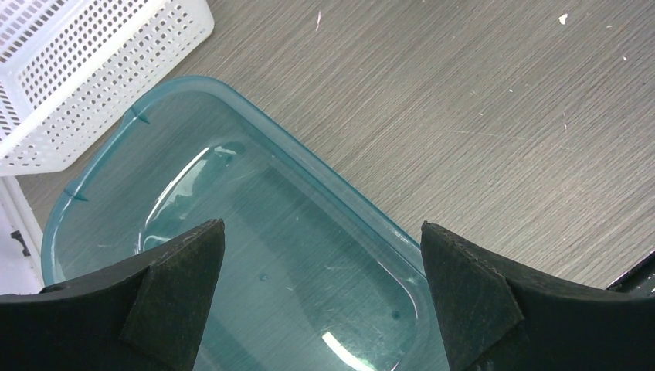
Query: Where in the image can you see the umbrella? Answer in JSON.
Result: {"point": null}
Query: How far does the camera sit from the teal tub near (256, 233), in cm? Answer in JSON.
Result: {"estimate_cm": 34.7}
